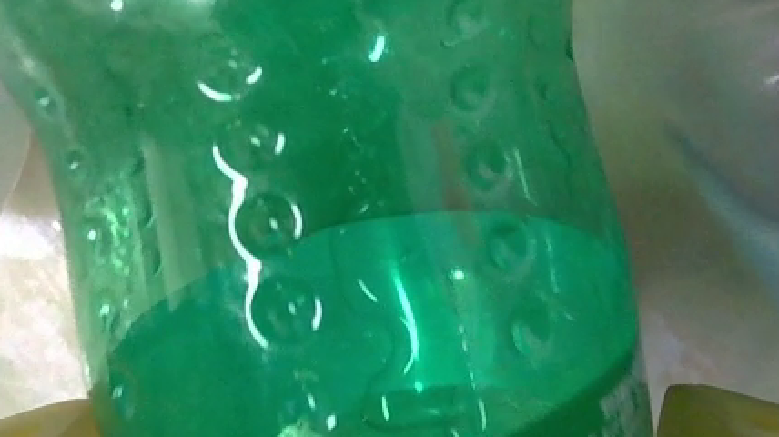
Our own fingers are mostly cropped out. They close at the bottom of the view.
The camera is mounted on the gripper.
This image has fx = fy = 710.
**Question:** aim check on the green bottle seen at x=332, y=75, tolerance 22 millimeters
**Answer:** No

